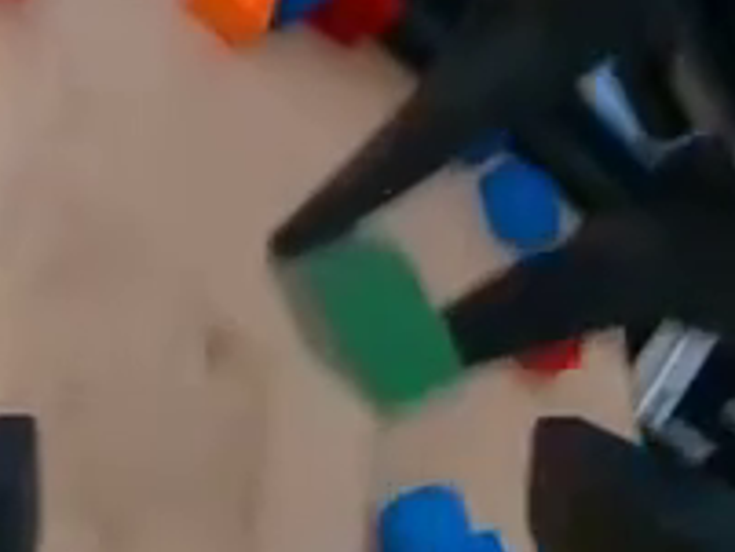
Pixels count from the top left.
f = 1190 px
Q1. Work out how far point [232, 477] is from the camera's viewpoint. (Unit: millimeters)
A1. Point [232, 477] has a depth from the camera of 369 millimeters.

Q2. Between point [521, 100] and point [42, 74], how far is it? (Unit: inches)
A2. The vector from point [42, 74] to point [521, 100] has a length of 8.5 inches.

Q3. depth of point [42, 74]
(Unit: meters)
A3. From the viewpoint of this photo, point [42, 74] is 0.377 meters away.

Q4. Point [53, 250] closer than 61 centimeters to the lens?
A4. yes

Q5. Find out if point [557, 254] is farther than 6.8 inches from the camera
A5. yes

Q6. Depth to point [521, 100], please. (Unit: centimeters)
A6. From the lens, point [521, 100] is about 21.1 centimeters away.

